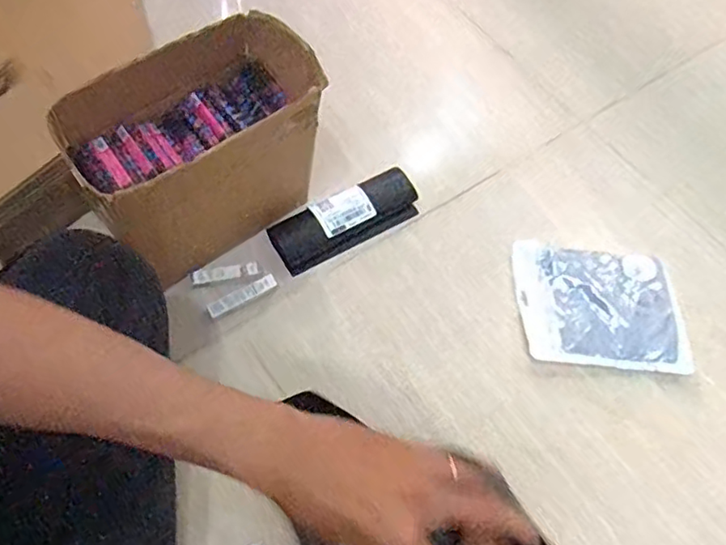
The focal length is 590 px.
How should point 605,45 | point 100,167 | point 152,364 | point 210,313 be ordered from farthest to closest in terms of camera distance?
point 605,45 → point 210,313 → point 100,167 → point 152,364

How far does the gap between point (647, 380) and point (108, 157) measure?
67.9 centimetres

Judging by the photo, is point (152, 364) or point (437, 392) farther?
point (437, 392)

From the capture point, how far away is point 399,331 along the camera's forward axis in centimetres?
77.1

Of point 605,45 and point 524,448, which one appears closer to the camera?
point 524,448

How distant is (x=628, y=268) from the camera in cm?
81.5

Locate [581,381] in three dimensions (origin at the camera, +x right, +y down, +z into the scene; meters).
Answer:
(0.245, 0.125, 0.766)

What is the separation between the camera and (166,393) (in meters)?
0.376

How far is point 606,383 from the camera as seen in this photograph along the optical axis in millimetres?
771

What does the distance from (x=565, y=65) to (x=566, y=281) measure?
0.412m

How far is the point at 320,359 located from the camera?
74.2cm

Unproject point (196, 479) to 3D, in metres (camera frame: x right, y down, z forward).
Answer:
(-0.196, 0.240, 0.681)

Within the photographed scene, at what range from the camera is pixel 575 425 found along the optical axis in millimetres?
748

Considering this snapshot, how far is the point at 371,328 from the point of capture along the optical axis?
2.522ft

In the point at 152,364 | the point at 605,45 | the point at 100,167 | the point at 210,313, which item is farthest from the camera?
the point at 605,45

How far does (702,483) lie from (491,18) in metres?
0.756

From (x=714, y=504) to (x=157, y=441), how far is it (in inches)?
24.60

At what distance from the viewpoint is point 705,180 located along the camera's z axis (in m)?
0.966

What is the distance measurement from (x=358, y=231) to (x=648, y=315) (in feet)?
1.170

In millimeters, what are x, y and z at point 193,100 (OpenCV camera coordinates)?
(-209, -211, 691)

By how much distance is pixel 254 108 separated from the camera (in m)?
0.689

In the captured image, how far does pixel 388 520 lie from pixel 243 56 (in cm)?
52.4

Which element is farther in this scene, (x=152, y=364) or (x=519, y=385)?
(x=519, y=385)
